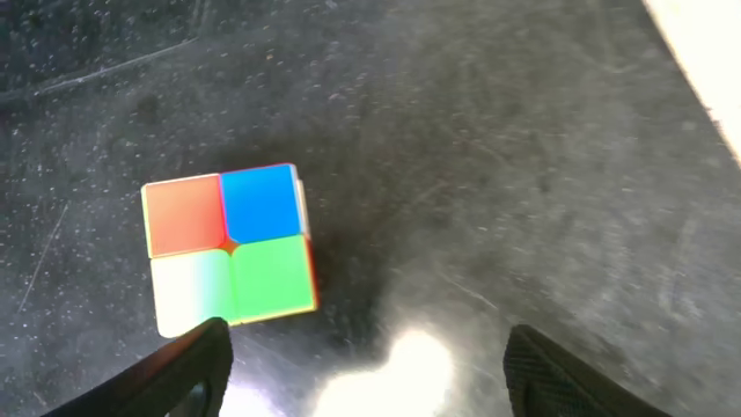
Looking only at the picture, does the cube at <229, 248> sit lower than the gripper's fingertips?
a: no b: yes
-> a
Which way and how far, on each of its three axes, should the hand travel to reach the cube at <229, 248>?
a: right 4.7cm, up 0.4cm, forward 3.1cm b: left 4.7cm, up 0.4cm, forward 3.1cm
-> b
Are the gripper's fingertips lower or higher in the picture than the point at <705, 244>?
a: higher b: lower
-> b
